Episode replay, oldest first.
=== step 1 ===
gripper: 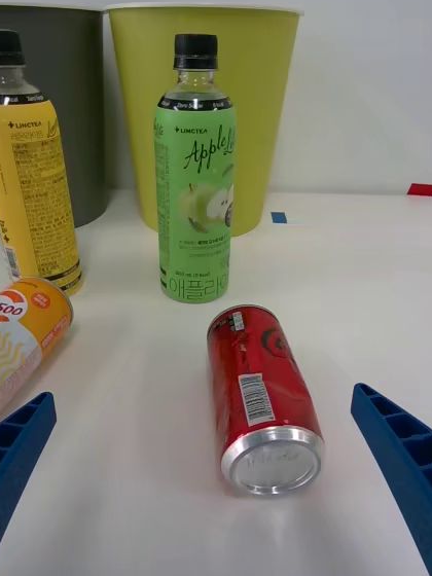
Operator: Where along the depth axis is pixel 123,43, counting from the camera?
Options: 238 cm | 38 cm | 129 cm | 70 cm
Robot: 38 cm
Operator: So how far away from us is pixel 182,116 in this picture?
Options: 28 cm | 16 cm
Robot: 28 cm
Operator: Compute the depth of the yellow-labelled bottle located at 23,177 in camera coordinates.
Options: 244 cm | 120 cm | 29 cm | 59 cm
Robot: 29 cm
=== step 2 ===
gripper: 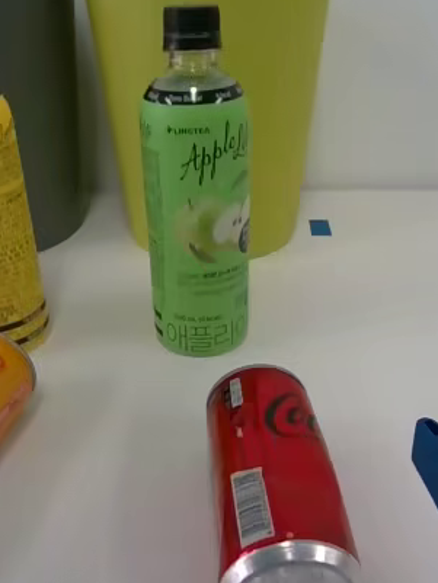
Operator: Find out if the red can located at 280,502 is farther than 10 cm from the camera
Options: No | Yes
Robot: Yes
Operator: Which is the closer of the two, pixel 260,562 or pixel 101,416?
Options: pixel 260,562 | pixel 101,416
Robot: pixel 260,562
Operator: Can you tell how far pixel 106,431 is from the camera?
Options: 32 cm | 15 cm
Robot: 32 cm
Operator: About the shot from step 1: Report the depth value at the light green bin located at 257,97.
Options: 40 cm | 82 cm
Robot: 40 cm
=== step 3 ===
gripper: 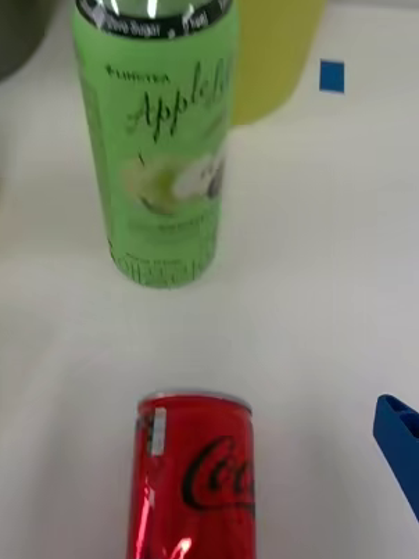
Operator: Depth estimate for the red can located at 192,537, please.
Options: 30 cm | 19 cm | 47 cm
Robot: 19 cm
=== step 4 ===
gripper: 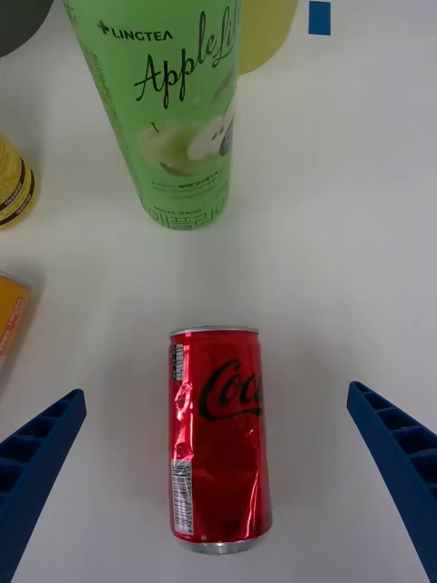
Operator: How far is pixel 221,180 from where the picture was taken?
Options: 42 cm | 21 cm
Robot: 21 cm
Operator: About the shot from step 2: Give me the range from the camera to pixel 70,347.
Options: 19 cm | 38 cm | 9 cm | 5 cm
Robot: 38 cm
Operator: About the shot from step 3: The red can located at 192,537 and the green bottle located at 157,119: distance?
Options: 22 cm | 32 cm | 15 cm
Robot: 15 cm
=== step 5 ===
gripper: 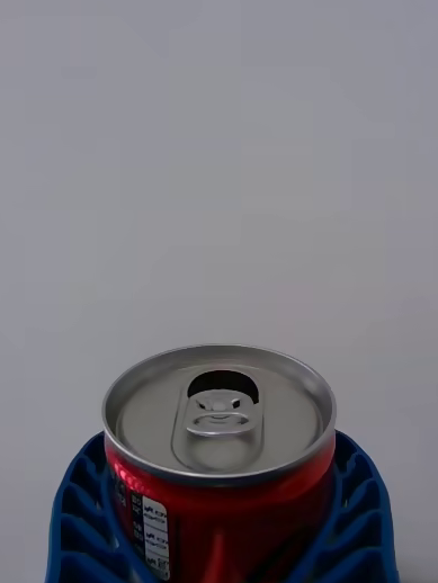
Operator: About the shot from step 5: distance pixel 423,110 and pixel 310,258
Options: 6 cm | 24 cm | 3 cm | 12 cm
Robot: 12 cm
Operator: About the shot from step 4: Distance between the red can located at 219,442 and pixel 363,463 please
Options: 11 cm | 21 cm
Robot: 11 cm
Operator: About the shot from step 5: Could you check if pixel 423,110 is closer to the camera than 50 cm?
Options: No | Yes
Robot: Yes
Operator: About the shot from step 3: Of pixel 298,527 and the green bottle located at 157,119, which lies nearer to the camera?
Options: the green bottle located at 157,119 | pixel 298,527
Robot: the green bottle located at 157,119
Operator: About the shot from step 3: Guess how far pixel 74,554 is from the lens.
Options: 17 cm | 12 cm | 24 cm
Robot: 24 cm
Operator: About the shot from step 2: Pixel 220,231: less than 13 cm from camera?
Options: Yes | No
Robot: No
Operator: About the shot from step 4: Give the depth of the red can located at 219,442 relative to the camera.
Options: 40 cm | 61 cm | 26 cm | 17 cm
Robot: 17 cm
